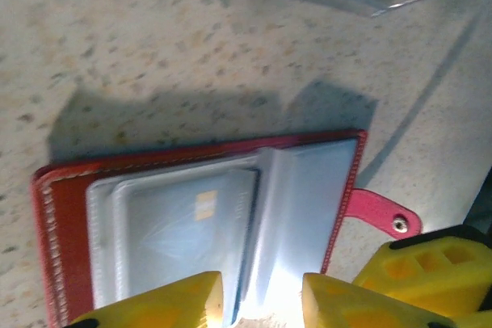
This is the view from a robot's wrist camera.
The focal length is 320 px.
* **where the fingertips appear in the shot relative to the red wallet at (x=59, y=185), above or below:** below
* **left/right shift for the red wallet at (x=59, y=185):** 5.2 centimeters to the left
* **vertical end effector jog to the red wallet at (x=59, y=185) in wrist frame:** 3.4 centimeters up
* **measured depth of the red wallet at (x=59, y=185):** 7.9 centimeters
